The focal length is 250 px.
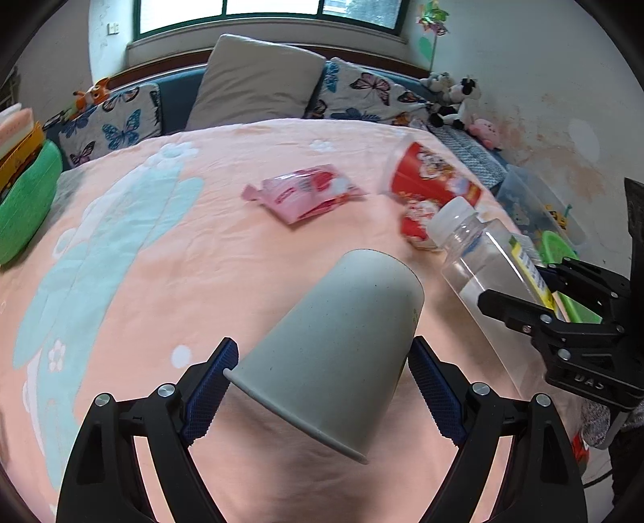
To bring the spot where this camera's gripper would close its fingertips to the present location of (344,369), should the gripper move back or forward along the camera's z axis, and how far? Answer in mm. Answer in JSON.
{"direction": "back", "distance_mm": 50}

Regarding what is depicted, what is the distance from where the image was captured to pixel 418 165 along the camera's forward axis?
24.8 cm

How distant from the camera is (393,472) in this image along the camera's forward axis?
136 mm

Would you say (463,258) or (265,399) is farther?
(463,258)

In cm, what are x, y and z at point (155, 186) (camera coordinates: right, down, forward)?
(-23.4, -12.3, 27.7)

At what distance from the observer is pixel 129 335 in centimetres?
16.8

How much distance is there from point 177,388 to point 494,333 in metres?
0.183

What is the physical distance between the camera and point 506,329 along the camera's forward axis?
0.130m

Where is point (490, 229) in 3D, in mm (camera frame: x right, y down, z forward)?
(107, -28, 130)

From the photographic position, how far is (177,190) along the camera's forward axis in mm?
275

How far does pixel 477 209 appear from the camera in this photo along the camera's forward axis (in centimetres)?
34.8

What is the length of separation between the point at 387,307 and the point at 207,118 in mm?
1072

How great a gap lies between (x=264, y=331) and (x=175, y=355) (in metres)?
0.079

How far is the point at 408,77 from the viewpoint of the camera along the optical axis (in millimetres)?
1040

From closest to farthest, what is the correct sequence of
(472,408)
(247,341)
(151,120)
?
1. (472,408)
2. (247,341)
3. (151,120)

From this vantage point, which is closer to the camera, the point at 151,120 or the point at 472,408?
the point at 472,408

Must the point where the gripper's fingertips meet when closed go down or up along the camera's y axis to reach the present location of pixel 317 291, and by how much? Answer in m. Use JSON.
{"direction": "up", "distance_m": 0.027}

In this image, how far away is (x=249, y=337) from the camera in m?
0.187

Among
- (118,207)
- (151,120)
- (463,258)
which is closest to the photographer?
(463,258)

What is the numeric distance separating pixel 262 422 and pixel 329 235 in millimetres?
189

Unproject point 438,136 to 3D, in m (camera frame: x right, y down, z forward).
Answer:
(0.628, -0.734, 1.072)

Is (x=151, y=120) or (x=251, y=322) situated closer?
(x=251, y=322)

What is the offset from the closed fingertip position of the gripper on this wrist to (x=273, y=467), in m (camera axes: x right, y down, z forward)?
(-0.033, 0.101, 0.001)

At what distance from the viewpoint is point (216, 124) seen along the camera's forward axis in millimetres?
805

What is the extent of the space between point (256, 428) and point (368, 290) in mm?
130

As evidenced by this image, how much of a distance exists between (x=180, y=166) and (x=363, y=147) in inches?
12.08

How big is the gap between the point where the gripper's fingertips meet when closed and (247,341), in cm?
8.2
